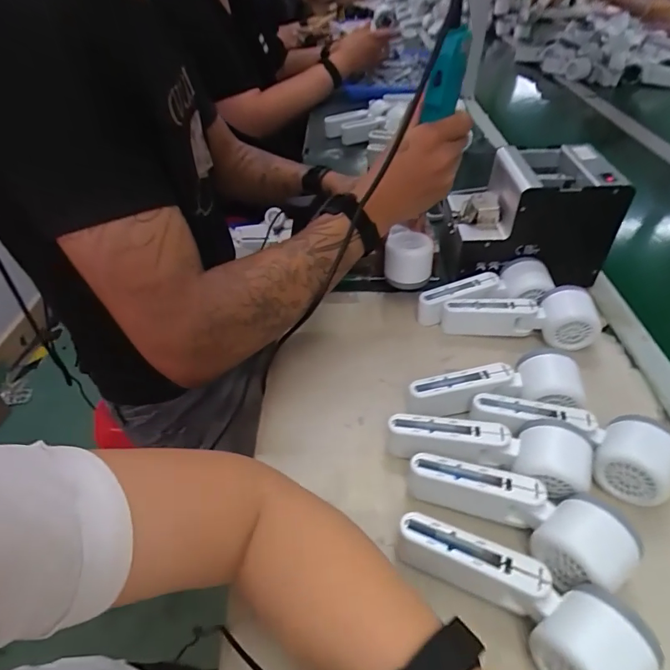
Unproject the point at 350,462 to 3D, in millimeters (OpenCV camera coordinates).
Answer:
(14, 118, 409)

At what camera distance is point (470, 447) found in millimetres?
382

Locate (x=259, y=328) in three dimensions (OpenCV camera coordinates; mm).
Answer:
(-68, -6, 398)

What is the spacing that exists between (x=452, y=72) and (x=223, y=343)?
0.341 meters

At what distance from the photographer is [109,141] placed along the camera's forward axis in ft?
1.722

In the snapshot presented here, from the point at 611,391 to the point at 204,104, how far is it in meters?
0.639

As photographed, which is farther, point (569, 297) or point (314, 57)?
point (314, 57)

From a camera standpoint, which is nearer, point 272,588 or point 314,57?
point 272,588

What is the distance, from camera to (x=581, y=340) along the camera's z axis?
48.8cm

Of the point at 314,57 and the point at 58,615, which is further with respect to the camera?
the point at 314,57

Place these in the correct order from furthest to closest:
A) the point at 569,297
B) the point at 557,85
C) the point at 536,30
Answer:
the point at 536,30 > the point at 557,85 > the point at 569,297

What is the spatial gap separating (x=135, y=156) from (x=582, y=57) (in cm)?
122.7

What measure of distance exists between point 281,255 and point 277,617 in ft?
0.945

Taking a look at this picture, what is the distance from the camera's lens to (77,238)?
350mm

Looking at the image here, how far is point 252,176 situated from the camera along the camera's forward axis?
0.690 metres

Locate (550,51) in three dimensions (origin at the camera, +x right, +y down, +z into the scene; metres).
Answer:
(0.610, -0.804, 1.250)

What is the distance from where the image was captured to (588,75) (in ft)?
3.813

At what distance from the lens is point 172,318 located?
36.9 centimetres

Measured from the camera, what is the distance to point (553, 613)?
0.287 metres

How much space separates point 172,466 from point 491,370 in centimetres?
30.4

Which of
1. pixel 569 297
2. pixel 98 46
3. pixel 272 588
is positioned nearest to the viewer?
pixel 272 588

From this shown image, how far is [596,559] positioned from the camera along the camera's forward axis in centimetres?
30.1

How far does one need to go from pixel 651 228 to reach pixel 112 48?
4.665ft
